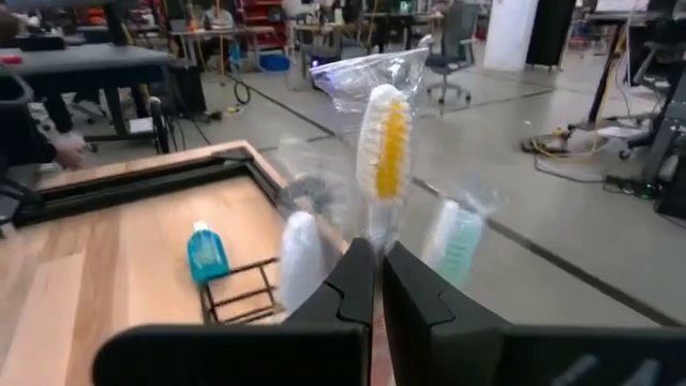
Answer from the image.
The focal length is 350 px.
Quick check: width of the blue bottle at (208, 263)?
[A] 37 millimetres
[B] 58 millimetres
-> [A] 37 millimetres
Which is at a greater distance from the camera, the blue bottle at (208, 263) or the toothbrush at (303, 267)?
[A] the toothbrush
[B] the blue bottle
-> [B] the blue bottle
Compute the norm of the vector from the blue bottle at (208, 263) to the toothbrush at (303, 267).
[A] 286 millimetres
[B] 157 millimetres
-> [A] 286 millimetres
